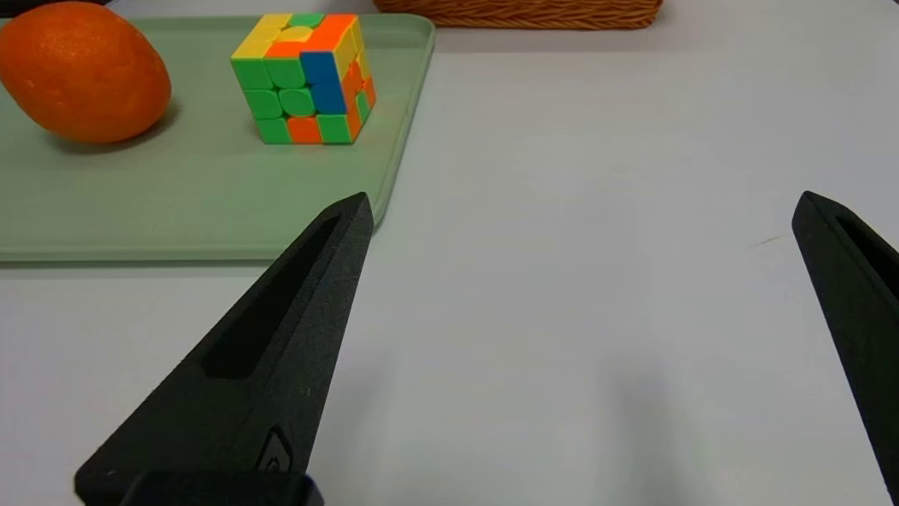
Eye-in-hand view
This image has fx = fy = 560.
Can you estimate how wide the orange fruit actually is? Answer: 0.071 m.
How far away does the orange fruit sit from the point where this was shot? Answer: 0.286 m.
